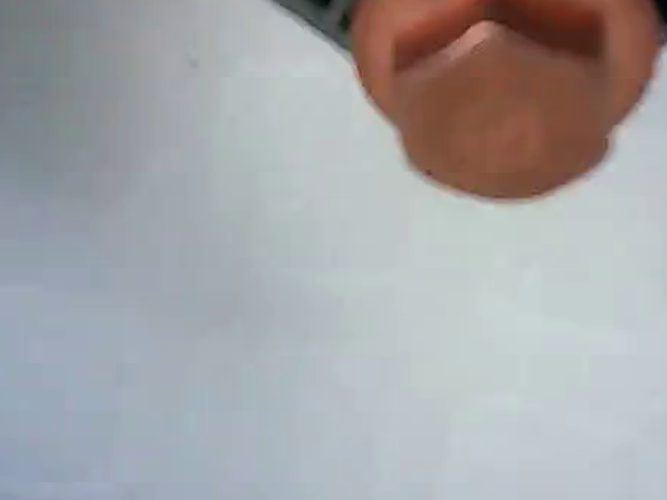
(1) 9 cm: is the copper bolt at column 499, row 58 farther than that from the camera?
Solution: No.
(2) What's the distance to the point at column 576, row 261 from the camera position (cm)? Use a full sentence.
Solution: The estimated depth of the point at column 576, row 261 from the camera is 30.4 cm.
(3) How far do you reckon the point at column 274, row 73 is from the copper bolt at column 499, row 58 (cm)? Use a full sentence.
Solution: The copper bolt at column 499, row 58 lies at a distance from the point at column 274, row 73 of about 24.7 cm.
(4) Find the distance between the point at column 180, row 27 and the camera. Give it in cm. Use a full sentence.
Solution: The point at column 180, row 27 sits 29.9 cm from the camera.
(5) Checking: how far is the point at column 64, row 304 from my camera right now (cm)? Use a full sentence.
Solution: The camera sees the point at column 64, row 304 at a depth of 29.6 cm.
